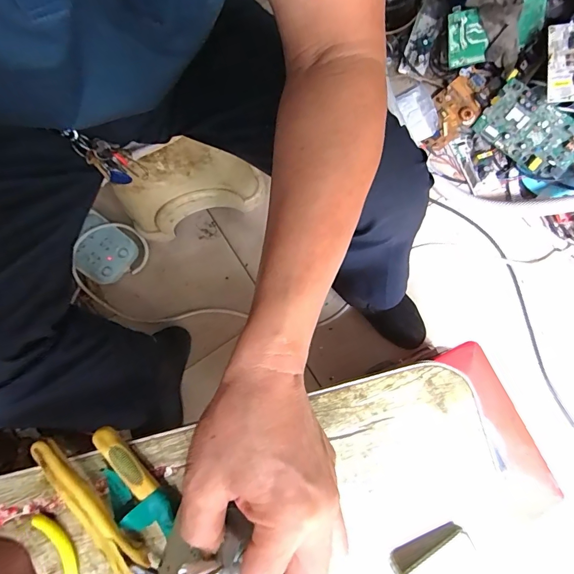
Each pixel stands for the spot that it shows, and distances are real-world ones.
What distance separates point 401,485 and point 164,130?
1.635 feet

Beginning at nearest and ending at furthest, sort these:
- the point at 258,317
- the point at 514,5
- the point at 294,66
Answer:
the point at 258,317 → the point at 294,66 → the point at 514,5

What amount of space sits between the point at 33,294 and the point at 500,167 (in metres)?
0.880

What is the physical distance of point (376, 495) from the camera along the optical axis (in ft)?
1.111

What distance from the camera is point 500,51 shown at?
0.751m

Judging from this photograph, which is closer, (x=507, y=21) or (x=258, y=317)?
(x=258, y=317)

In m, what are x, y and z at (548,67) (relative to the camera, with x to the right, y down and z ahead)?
(0.508, -0.427, 0.665)

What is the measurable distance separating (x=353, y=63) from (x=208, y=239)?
658 mm

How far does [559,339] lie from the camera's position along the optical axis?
2.497 feet

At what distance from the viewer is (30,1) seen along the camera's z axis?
0.236 metres

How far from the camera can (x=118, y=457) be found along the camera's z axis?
0.347 meters

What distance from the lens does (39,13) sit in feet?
0.804

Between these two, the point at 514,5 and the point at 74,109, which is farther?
the point at 514,5

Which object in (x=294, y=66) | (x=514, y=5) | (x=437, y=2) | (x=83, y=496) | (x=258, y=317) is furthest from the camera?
(x=437, y=2)

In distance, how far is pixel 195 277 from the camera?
860 mm

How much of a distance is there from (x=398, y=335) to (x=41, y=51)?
2.287ft

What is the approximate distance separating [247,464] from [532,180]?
33.82 inches

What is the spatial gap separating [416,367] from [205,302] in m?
0.580

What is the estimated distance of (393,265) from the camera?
1.622 ft

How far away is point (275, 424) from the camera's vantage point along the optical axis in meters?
0.223

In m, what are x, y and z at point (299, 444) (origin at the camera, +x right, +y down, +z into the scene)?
(0.009, 0.089, 0.226)

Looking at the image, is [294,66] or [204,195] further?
[204,195]

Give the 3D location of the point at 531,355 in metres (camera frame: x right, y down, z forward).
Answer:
(0.511, 0.143, 0.760)
